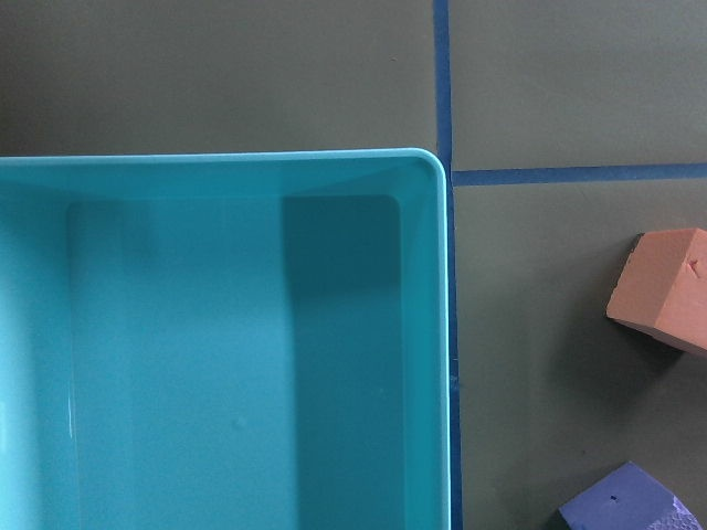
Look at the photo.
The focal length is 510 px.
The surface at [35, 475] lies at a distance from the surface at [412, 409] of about 9.3 inches.
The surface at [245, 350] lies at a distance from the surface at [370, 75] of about 7.9 inches.
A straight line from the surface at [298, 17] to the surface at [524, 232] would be 8.1 inches long.
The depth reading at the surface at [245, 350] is 13.5 inches.
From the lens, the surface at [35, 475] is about 12.4 inches away.
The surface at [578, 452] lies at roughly 13.8 inches from the camera.
